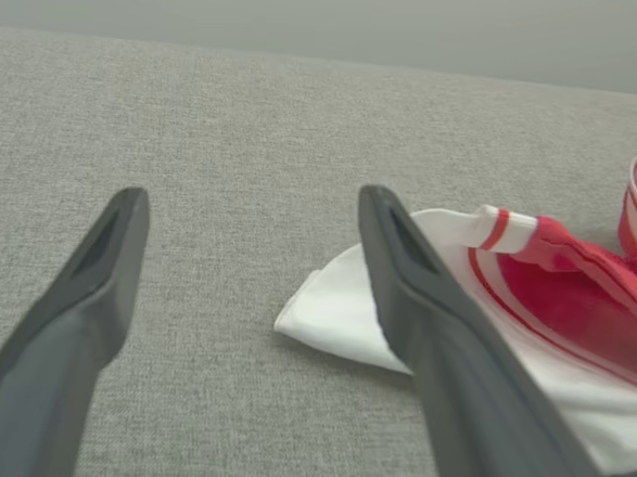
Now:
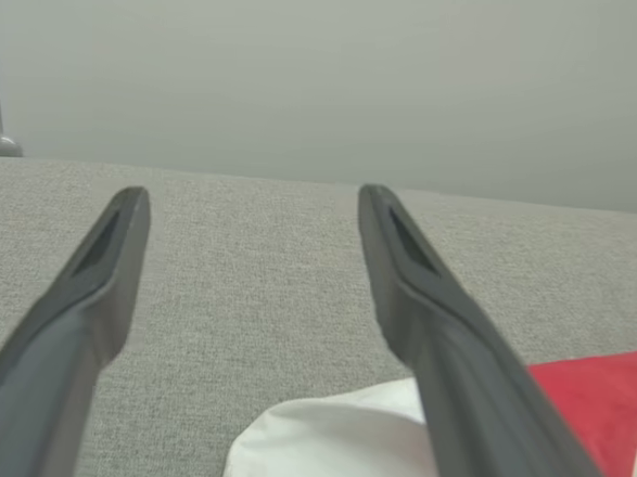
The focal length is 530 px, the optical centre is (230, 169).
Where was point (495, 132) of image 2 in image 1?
[440, 10]
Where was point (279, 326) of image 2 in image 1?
[173, 176]
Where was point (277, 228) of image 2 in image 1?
[186, 84]
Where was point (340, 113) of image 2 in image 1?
out of view
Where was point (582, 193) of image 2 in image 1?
[524, 77]
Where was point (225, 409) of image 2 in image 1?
hidden
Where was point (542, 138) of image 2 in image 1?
[488, 16]
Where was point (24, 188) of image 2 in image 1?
out of view
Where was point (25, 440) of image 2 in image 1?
on the gripper
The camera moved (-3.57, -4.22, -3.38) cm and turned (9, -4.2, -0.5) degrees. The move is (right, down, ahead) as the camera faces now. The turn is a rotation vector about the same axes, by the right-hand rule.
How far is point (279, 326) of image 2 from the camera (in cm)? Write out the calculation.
Match in image 1: (173, 176)
Lens distortion: small
With the camera's turn undone = (173, 176) rotated by (-9, 4.2, 0.5) degrees = (211, 260)
Disparity in x = 211 − 279 = -68 px
Pixels from centre = 211 − 230 = -19 px
Depth = (focal length × move right − pixels from centre × move ahead) ÷ disparity = (530 × (-3.57) − (-19) × (-3.38)) ÷ (-68) = (-1892.1 − 64.22) ÷ (-68) = -1956.32 ÷ (-68) = 28.8 cm
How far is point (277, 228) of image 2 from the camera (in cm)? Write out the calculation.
Match in image 1: (186, 84)
Lens distortion: small
With the camera's turn undone = (186, 84) rotated by (-9, 4.2, 0.5) degrees = (226, 168)
Disparity in y = 168 − 228 = -60 px
Pixels from centre = 168 − 169 = -1 px
Depth = (focal length × move down − pixels from centre × move ahead) ÷ disparity = (530 × (-4.22) − (-1) × (-3.38)) ÷ (-60) = (-2236.6 − 3.38) ÷ (-60) = -2239.98 ÷ (-60) = 37.3 cm
